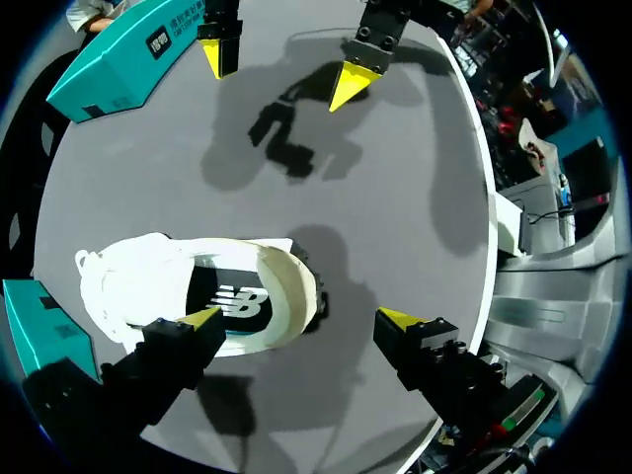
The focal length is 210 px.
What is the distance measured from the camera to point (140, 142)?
0.210m

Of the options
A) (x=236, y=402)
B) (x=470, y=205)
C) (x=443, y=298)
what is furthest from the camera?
(x=470, y=205)

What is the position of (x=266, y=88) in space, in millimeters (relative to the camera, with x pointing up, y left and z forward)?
(209, 61, 237)

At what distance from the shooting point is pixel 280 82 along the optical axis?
9.46 inches

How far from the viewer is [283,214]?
0.721 feet

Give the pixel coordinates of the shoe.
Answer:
(148, 287)

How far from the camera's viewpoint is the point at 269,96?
236 mm

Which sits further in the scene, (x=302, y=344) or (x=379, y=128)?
(x=379, y=128)

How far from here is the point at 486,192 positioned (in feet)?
0.858

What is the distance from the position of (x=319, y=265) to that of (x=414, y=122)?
255 mm

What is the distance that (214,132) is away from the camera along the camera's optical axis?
0.222m

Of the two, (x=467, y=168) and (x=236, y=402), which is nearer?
(x=236, y=402)

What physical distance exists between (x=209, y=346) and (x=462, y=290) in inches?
12.19

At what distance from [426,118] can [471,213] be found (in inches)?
6.66

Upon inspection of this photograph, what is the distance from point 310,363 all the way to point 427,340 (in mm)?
184

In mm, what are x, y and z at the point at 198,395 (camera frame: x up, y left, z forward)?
(-205, 142, 183)

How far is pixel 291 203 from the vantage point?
8.74 inches

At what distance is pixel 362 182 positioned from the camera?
233 millimetres
